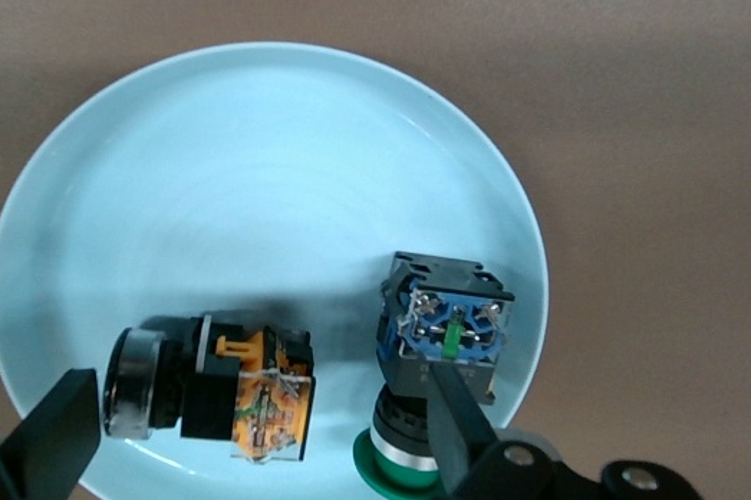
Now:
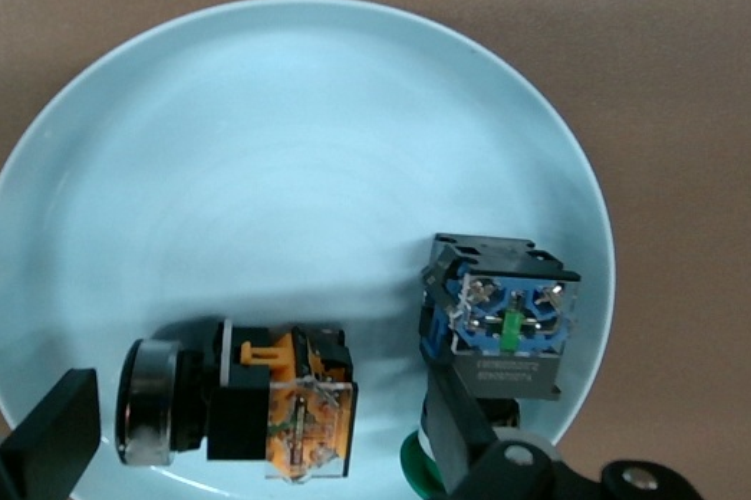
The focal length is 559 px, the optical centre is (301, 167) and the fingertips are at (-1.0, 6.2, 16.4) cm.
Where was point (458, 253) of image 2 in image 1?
[411, 270]
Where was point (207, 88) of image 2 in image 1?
[202, 112]
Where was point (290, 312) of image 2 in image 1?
[263, 312]
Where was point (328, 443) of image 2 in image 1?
[287, 429]
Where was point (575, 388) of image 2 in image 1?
[509, 395]
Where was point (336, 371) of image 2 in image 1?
[299, 366]
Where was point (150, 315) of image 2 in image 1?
[139, 306]
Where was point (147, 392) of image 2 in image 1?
[131, 374]
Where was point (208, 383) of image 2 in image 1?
[185, 368]
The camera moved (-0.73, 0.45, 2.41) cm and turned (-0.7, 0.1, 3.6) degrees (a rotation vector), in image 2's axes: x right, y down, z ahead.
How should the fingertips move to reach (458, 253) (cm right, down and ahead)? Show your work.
Same point in image 1: (411, 270)
Lens distortion: small
With the camera's turn undone = (411, 270) rotated by (0.7, -0.1, -3.6) degrees = (416, 256)
Disparity in x = 416 - 458 = -42 px
Pixels from centre = 416 - 301 = 115 px
Depth = (focal length * move right - pixels from centre * move ahead) / disparity = (559 * (-0.73) - 115 * 2.41) / (-42) = (-408.07 - 277.15) / (-42) = -685.22 / (-42) = 16.3 cm
Right of the camera = (x - centre x) * depth / focal length = (458 - 301) * 16.3 / 559 = 4.6 cm
Down from the camera = (y - centre y) * depth / focal length = (253 - 167) * 16.3 / 559 = 2.5 cm
Offset = (right, down, depth) - fingertips = (4.6, 2.5, 16.3) - (-1.0, 6.2, 16.4) = (5.6, -3.7, -0.1) cm
Between the fingers? no
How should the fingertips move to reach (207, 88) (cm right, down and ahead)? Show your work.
Same point in image 1: (202, 112)
Lens distortion: small
With the camera's turn undone = (202, 112) rotated by (0.7, -0.1, -3.6) degrees = (197, 111)
Disparity in y = 111 - 88 = 23 px
Pixels from centre = 111 - 167 = -56 px
Depth = (focal length * move down - pixels from centre * move ahead) / disparity = (559 * 0.45 - (-56) * 2.41) / 23 = (251.55 - (-134.96)) / 23 = 386.51 / 23 = 16.8 cm
Right of the camera = (x - centre x) * depth / focal length = (207 - 301) * 16.8 / 559 = -2.8 cm
Down from the camera = (y - centre y) * depth / focal length = (88 - 167) * 16.8 / 559 = -2.4 cm
Offset = (right, down, depth) - fingertips = (-2.8, -2.4, 16.8) - (-1.0, 6.2, 16.4) = (-1.8, -8.6, 0.4) cm
Between the fingers? no
